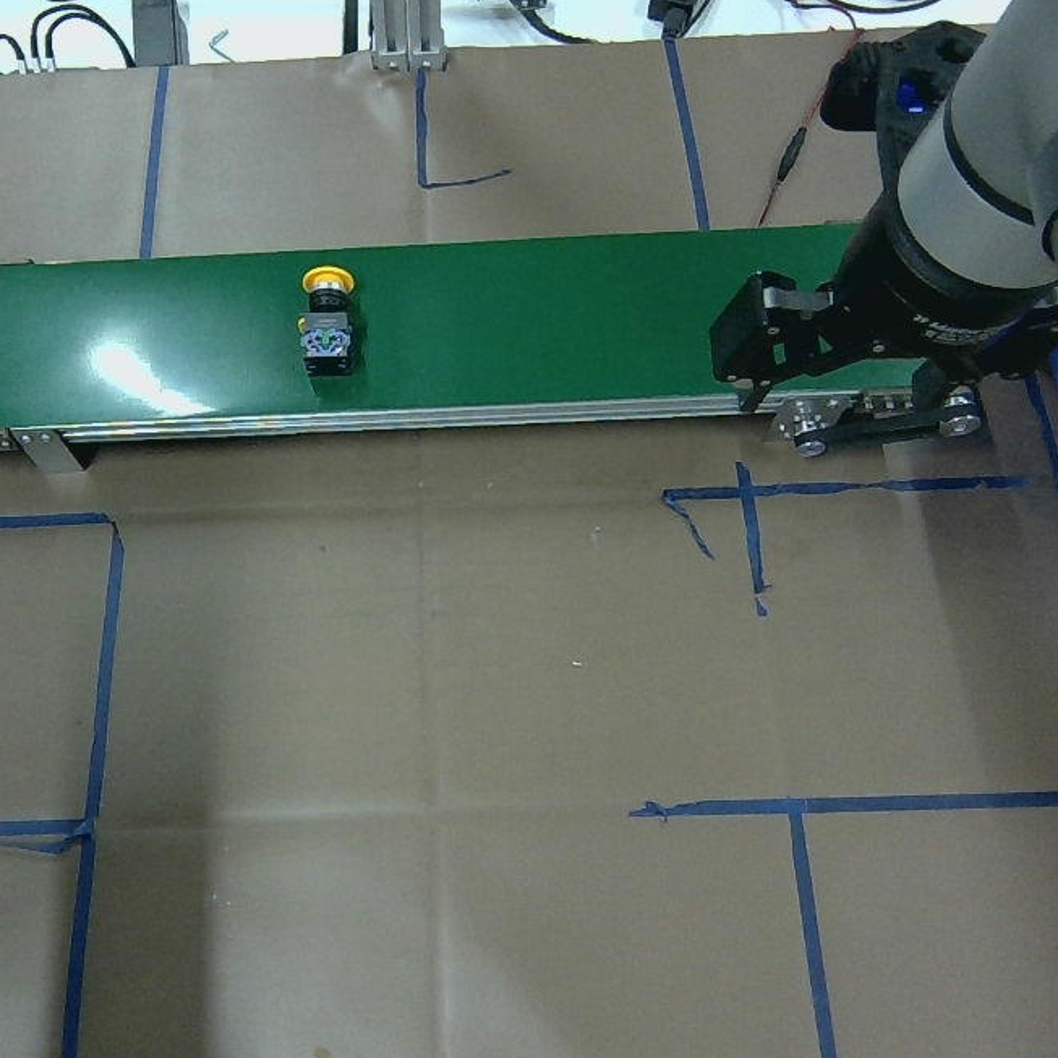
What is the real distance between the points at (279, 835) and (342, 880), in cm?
5.6
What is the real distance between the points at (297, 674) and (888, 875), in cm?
42.7
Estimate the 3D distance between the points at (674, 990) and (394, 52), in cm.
82.4
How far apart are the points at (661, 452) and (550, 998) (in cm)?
41.4
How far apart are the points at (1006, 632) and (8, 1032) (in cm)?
74.7
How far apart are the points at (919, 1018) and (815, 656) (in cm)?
24.2
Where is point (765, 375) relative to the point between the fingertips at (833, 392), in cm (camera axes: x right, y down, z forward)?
-5.1, -0.3, -4.7
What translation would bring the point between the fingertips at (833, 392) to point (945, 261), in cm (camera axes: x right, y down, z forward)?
-2.5, -2.9, -17.6
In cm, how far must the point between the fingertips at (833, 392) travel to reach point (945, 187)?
20.5
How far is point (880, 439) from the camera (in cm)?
86.0
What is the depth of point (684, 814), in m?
0.78
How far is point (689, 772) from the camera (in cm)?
79.2
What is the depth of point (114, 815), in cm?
79.8
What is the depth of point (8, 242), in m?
1.01
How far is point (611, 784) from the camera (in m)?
0.79
